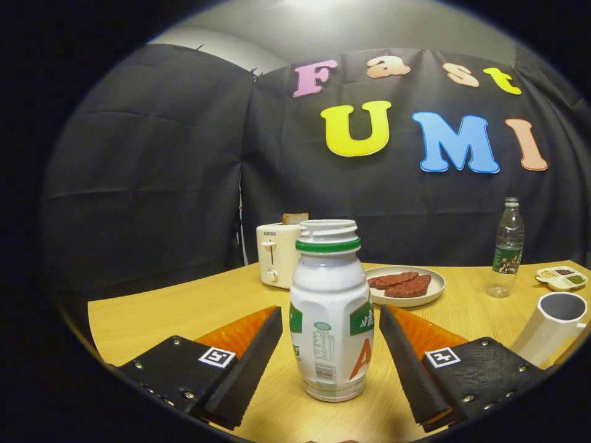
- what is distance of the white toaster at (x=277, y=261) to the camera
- around 397 mm
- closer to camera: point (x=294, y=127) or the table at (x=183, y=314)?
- the table at (x=183, y=314)
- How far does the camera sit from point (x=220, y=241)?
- around 856 mm
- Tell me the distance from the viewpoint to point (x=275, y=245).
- around 396 mm
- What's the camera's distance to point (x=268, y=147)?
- around 852 mm
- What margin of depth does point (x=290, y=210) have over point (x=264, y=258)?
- around 423 mm
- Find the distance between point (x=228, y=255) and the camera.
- around 885 mm
